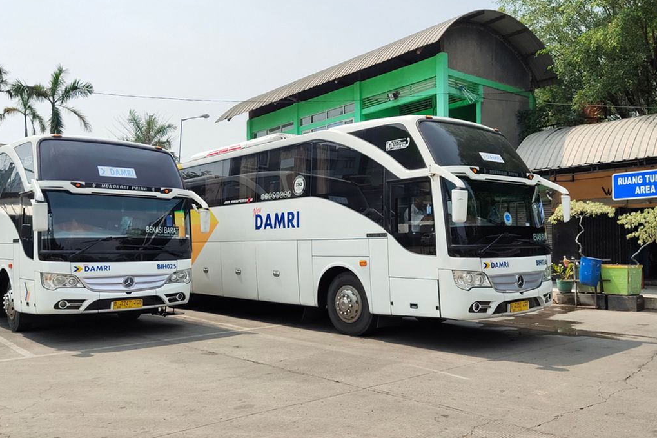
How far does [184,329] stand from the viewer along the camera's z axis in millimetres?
10895

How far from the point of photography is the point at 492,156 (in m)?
9.28

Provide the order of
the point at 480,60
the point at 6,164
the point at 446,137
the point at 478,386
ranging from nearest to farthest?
the point at 478,386 → the point at 446,137 → the point at 6,164 → the point at 480,60

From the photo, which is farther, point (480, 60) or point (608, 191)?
point (480, 60)

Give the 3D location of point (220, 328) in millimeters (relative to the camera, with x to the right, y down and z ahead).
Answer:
(-2034, 2047, 11162)

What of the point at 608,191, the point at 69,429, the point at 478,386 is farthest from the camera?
the point at 608,191

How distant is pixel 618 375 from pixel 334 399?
142 inches

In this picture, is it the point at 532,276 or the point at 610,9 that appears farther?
the point at 610,9

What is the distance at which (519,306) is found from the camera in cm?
880

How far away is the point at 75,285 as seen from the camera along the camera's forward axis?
8917 millimetres

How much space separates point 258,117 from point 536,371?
78.3ft

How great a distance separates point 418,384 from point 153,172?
596cm

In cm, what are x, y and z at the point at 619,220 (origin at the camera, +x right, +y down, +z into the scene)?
(705, 3, 1439)

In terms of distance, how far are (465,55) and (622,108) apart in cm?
656

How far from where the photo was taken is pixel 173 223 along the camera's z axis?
33.2 feet

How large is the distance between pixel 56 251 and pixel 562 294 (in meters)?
11.7

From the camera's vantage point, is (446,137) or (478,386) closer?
(478,386)

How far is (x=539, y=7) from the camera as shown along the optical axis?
964 inches

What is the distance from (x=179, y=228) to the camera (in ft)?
33.4

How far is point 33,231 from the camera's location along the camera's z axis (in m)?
9.00

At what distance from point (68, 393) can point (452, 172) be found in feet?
18.6

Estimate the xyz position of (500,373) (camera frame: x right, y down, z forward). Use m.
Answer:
(2.07, 1.87, 7.18)

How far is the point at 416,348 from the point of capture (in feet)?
29.4
